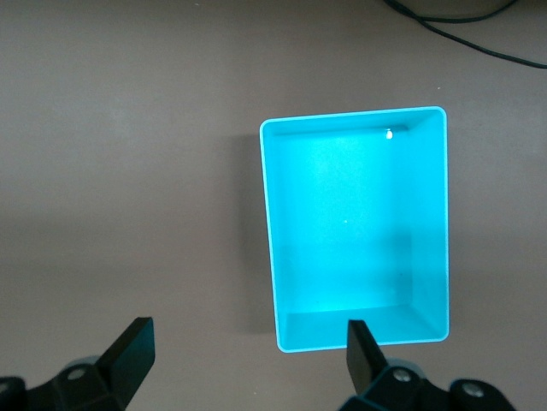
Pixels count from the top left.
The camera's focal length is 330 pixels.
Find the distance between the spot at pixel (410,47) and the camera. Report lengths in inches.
19.7 inches.
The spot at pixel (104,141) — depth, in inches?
20.6 inches.
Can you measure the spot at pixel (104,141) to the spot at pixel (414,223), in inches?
20.0 inches.
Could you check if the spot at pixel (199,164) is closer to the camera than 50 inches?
Yes.
